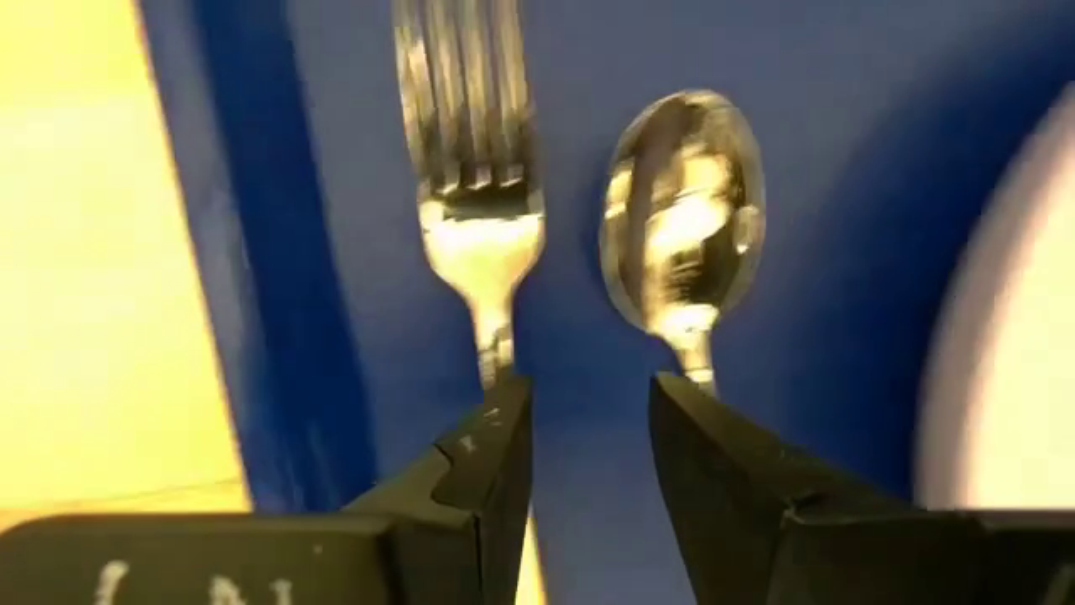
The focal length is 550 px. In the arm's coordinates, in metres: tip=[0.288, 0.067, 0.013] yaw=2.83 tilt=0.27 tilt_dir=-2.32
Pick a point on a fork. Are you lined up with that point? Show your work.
Fork: pixel (464, 98)
Going straight down, the gripper lands at: (572, 375)
Gap right in the image: about -0.025 m
Gap up in the image: about 0.063 m
Image right, in the arm's axes = (cos(yaw), sin(yaw)) = (cos(2.83), sin(2.83)) = (-0.952, 0.307)
Image up, in the arm's axes = (-sin(yaw), cos(yaw)) = (-0.307, -0.952)
Move = gap right * image right + gap up * image up = -0.025 * (-0.952, 0.307) + 0.063 * (-0.307, -0.952) = (0.004, -0.068) m
New position = tip + move = (0.288, 0.067) + (0.004, -0.068) = (0.292, -0.001) m
Length of the move = sqrt(0.004^2 + (-0.068)^2) = 0.068 m
Lined up (within 0.02 m)? 0.068 >= 0.02, so no
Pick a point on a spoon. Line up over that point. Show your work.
Spoon: pixel (684, 200)
Going straight down, the gripper lands at: (572, 375)
Gap right in the image: about 0.023 m
Gap up in the image: about 0.041 m
Image right, in the arm's axes = (cos(yaw), sin(yaw)) = (cos(2.83), sin(2.83)) = (-0.952, 0.307)
Image up, in the arm's axes = (-sin(yaw), cos(yaw)) = (-0.307, -0.952)
Move = gap right * image right + gap up * image up = 0.023 * (-0.952, 0.307) + 0.041 * (-0.307, -0.952) = (-0.034, -0.032) m
New position = tip + move = (0.288, 0.067) + (-0.034, -0.032) = (0.254, 0.035) m
Length of the move = sqrt((-0.034)^2 + (-0.032)^2) = 0.047 m
Lined up to begin with (within 0.02 m)? 0.047 >= 0.02, so no
